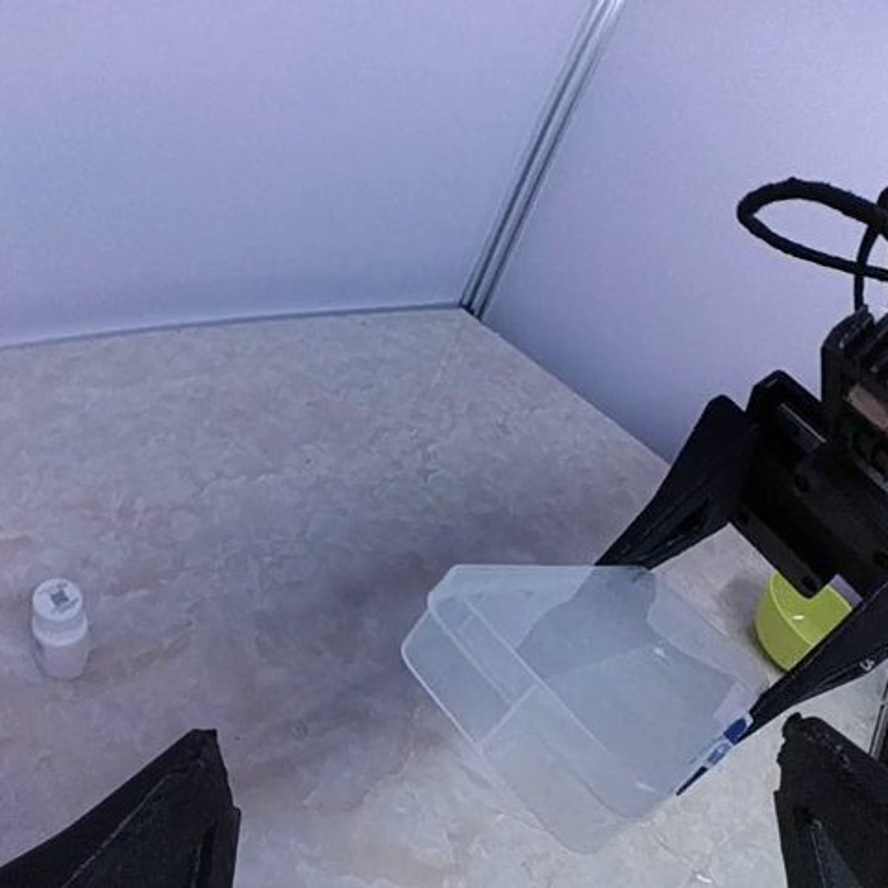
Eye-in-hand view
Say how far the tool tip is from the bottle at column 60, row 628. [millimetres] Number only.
257
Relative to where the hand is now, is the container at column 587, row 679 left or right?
right
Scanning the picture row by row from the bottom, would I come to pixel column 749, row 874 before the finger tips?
yes
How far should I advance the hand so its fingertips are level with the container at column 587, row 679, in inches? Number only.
1.3
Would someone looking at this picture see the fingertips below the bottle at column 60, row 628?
yes
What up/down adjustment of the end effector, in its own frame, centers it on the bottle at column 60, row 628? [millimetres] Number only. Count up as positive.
-98
